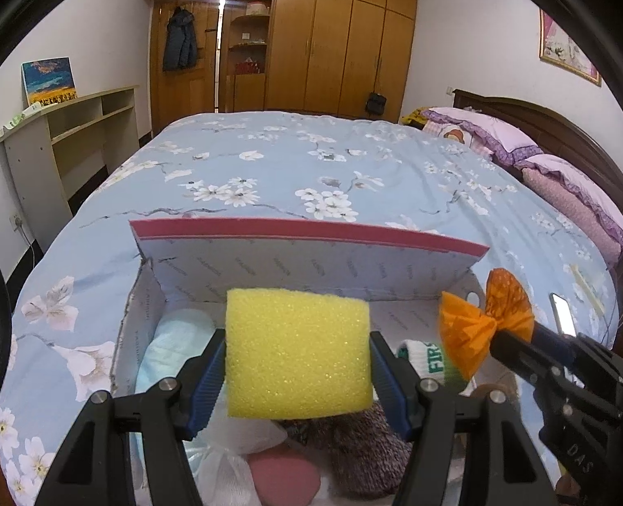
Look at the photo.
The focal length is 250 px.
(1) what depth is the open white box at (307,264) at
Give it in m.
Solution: 0.181 meters.
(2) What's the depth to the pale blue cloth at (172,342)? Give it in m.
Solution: 0.137 meters.
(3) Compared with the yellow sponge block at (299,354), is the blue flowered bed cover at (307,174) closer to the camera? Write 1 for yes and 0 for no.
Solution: 0
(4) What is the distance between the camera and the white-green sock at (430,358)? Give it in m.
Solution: 0.157 meters.
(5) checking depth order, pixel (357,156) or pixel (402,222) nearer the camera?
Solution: Pixel (402,222).
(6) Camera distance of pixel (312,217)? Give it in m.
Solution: 0.330 meters.
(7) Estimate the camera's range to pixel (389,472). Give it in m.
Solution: 0.092 meters.
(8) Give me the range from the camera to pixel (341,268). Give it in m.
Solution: 0.190 meters.
